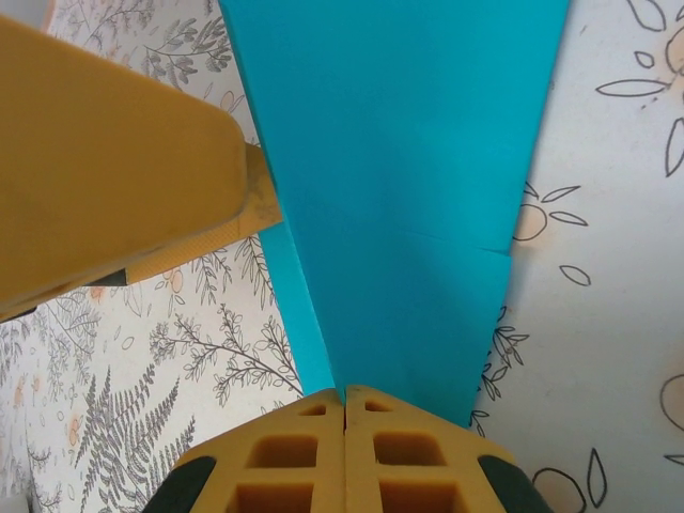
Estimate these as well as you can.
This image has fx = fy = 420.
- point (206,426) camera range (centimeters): 15.0
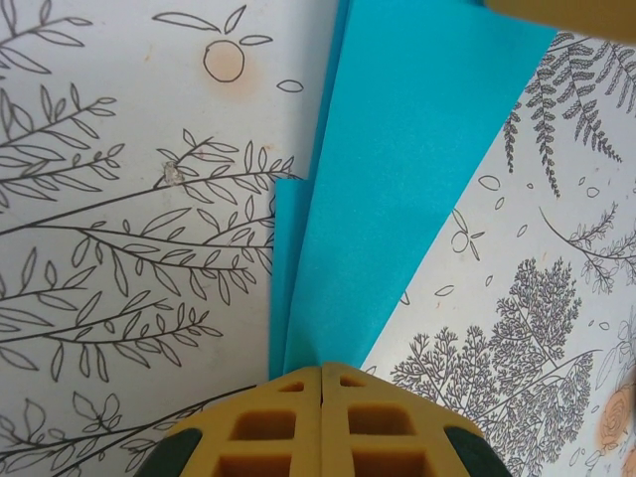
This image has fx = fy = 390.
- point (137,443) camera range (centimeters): 7.7
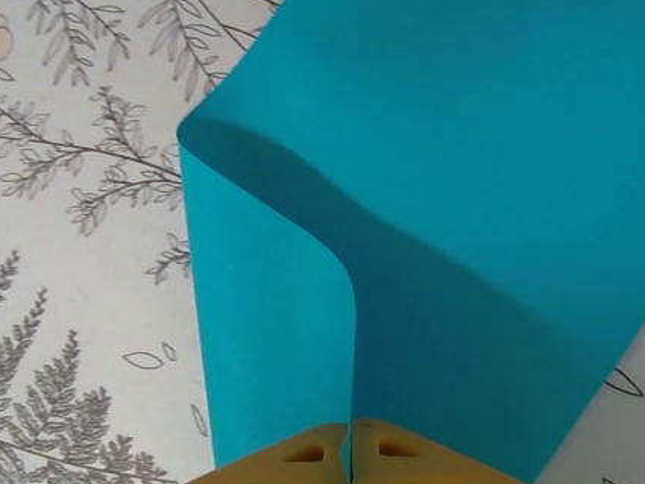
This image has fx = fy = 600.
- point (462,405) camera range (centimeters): 10.6
